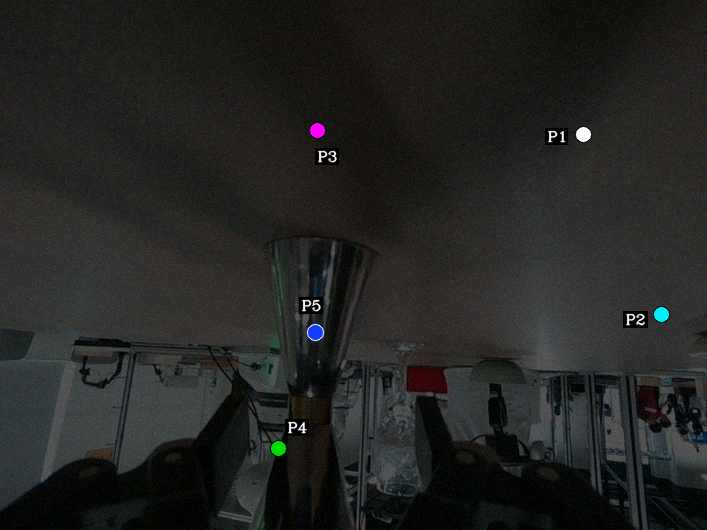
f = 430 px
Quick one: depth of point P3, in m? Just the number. 0.073
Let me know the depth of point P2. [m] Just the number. 0.241
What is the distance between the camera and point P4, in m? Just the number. 0.132
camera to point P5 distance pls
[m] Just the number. 0.130
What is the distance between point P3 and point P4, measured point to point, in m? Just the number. 0.100
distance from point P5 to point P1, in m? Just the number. 0.088
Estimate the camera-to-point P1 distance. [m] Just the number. 0.070
